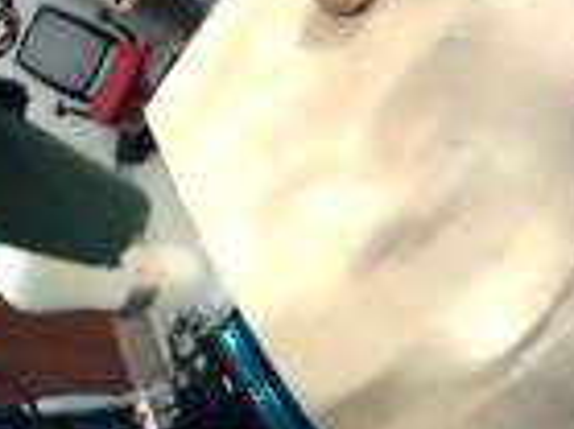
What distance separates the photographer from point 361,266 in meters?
0.33

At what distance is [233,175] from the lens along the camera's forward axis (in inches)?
18.11

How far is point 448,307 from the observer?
0.28m

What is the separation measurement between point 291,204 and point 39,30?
1.94 meters

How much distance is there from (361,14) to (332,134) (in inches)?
6.99

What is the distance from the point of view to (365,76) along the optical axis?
0.35 meters

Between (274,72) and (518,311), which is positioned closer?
(518,311)

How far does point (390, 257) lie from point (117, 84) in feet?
5.13

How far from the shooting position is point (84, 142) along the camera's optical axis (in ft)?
6.22

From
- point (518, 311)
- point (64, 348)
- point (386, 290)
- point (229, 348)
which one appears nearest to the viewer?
point (518, 311)

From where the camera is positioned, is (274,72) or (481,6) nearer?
(481,6)

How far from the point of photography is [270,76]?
441 millimetres

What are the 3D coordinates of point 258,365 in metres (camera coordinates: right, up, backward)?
(-0.042, -0.236, -0.480)

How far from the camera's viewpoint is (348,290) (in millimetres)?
338

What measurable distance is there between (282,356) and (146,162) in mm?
1912

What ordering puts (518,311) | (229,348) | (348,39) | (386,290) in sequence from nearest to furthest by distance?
(518,311), (386,290), (348,39), (229,348)

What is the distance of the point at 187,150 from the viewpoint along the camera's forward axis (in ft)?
1.76

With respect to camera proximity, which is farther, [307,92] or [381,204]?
[307,92]

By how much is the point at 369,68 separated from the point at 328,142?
107 millimetres

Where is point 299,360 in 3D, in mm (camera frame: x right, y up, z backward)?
(15, -171, -361)

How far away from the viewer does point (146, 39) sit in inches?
79.81

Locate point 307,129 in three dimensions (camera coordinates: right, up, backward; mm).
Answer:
(28, 108, -391)

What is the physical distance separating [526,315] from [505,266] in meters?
0.05
